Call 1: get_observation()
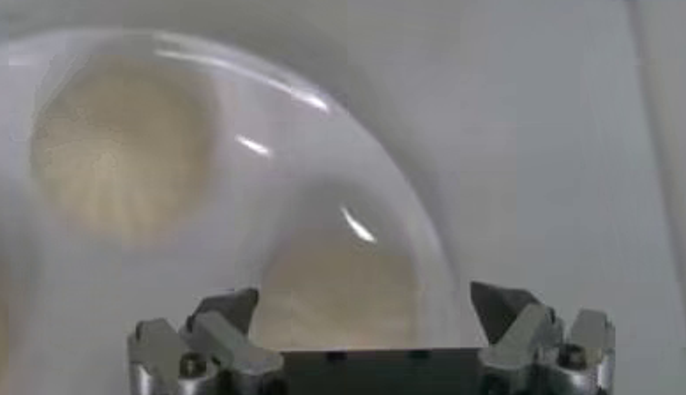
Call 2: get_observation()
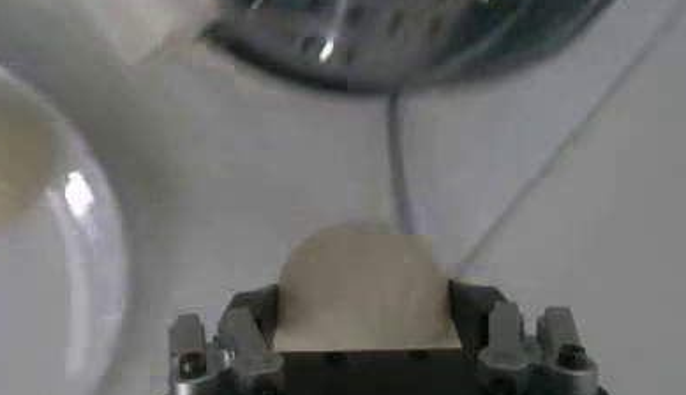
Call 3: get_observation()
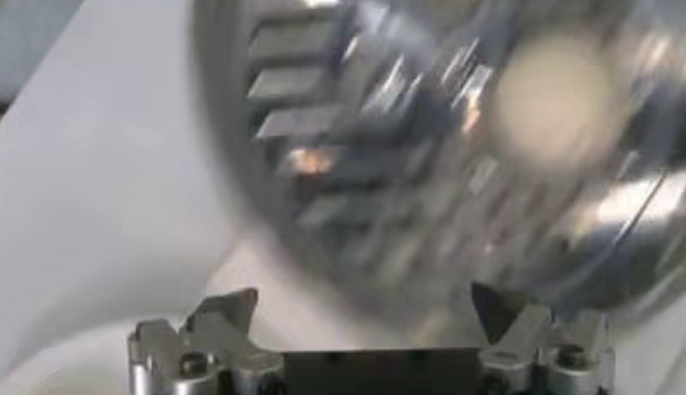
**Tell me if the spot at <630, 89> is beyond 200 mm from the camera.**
Yes

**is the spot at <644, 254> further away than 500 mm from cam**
No

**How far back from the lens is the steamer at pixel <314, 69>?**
Approximately 330 mm

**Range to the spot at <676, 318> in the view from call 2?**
Approximately 619 mm

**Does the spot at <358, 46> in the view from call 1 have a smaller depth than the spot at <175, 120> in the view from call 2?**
Yes

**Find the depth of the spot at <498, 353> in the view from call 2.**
Approximately 159 mm

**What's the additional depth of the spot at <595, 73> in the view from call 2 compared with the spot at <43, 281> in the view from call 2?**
Approximately 157 mm

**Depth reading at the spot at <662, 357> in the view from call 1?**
Approximately 328 mm

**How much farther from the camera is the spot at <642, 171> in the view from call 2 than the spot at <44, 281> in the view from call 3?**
119 mm

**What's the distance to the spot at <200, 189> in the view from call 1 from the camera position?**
Approximately 300 mm

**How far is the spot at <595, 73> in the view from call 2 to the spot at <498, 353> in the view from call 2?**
Approximately 475 mm

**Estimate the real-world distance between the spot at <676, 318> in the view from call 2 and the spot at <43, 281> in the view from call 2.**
Approximately 609 mm

